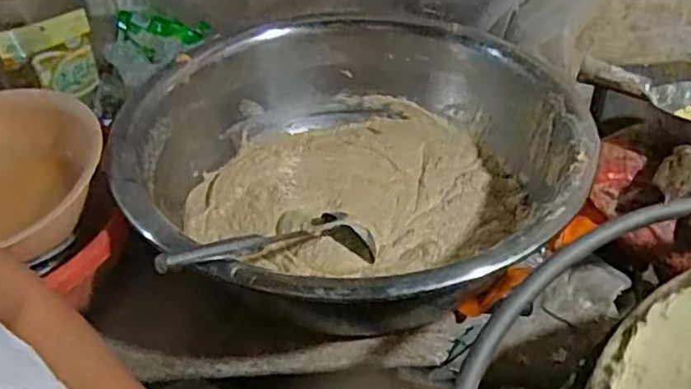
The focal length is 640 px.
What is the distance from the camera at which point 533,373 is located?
27.91 inches

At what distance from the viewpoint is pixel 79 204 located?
78.7 centimetres

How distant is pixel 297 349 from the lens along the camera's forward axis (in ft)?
2.513

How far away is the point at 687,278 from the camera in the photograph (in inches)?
22.24

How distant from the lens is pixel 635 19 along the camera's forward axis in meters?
1.078

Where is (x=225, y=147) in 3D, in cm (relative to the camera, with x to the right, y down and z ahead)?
(-18.7, -7.3, 101.1)

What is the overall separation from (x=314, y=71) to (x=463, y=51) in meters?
0.248

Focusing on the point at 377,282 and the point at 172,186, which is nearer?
the point at 377,282

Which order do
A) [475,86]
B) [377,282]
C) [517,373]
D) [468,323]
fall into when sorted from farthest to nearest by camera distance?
1. [475,86]
2. [468,323]
3. [517,373]
4. [377,282]

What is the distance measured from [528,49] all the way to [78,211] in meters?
0.670

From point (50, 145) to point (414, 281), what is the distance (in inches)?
20.77

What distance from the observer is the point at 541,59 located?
956 mm

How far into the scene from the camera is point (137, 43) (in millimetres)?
1067

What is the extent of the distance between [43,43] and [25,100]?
0.513ft

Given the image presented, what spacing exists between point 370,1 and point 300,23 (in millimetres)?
123

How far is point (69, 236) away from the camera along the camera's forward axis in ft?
2.560

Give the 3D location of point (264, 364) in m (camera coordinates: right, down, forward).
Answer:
(-0.093, 0.198, 0.743)

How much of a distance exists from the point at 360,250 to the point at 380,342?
4.90 inches

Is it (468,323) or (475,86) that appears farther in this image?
(475,86)

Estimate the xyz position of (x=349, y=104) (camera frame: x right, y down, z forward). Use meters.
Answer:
(0.008, -0.154, 1.102)

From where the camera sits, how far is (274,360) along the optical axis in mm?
749

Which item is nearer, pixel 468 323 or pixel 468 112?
pixel 468 323

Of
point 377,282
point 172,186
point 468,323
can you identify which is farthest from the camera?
point 172,186
